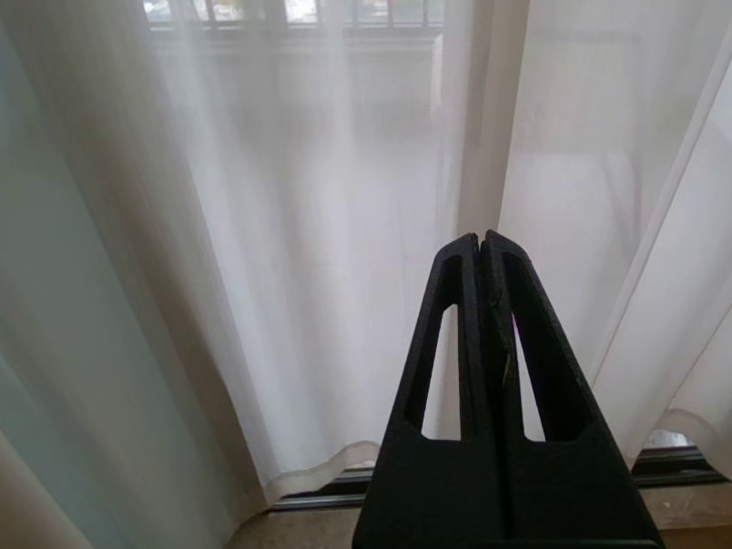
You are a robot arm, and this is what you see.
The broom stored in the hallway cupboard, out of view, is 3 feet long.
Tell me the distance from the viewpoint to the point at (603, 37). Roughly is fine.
The camera is 41 cm from the point at (603, 37).
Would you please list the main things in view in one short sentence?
In view are a black two-fingered gripper, sheer pale curtains, a dark track along the bottom, and a bit of floor.
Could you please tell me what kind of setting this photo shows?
Indoors, beside a curtained window or glass door.
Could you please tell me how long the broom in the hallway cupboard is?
The broom is 3 feet long.
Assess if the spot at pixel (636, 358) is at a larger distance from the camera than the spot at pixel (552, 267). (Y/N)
Y
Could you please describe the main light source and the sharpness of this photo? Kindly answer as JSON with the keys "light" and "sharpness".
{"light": "daylight from behind the fabric", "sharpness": "slightly soft"}
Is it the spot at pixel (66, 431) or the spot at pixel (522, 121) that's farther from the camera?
The spot at pixel (66, 431) is the farther one.
